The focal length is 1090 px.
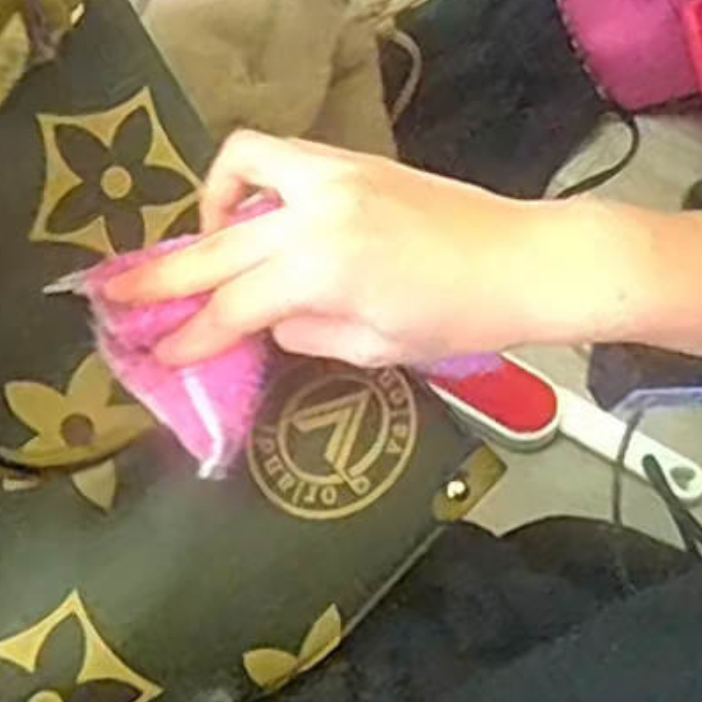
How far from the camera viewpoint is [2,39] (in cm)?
34.8

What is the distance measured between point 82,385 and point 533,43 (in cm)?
60.3

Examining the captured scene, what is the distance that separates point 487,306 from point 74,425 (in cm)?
15.6

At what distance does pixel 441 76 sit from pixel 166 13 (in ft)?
0.87

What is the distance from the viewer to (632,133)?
2.781ft

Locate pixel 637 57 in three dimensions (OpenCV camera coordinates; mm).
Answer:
(211, -216, 779)

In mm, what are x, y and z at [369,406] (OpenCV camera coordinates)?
(7, 21, 429)

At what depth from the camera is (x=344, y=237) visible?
1.153ft

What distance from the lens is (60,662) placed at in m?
0.38

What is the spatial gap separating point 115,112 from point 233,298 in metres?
0.10

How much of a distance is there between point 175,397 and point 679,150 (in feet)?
1.81

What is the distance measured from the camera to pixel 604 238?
37.0 centimetres

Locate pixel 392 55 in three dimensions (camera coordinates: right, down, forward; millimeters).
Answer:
(30, -217, 786)

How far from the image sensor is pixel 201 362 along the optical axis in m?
0.39

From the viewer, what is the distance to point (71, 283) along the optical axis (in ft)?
1.31

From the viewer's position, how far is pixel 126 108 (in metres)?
0.41

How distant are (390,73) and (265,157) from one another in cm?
43.8

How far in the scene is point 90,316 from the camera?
15.73 inches
